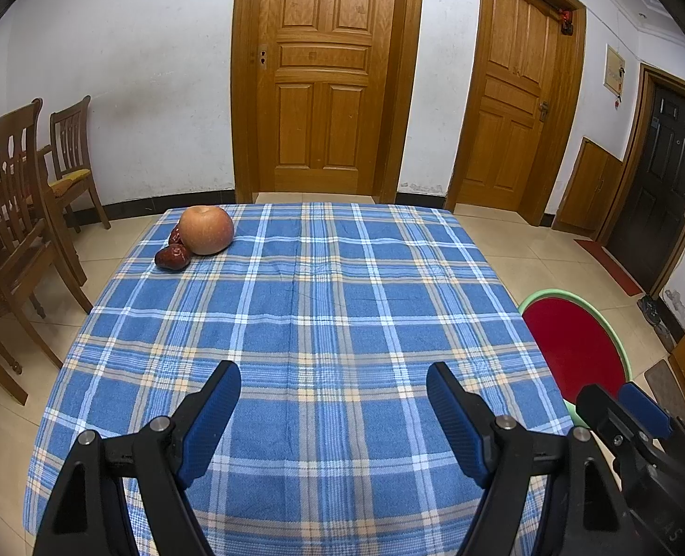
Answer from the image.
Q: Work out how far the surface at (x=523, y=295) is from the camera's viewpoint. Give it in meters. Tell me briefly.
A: Seen from the camera, the surface at (x=523, y=295) lies at a depth of 1.248 m.
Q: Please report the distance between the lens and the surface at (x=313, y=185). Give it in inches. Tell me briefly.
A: Along the camera's viewing axis, the surface at (x=313, y=185) is 72.7 in out.
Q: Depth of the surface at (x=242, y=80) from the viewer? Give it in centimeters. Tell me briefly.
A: The range from the camera to the surface at (x=242, y=80) is 122.1 cm.
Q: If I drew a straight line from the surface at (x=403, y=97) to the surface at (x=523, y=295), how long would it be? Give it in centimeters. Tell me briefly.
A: The surface at (x=523, y=295) lies at a distance from the surface at (x=403, y=97) of about 122.5 cm.
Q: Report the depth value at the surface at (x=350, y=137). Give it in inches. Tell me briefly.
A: The surface at (x=350, y=137) sits 65.5 in from the camera.
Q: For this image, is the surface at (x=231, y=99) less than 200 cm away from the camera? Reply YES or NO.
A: YES.
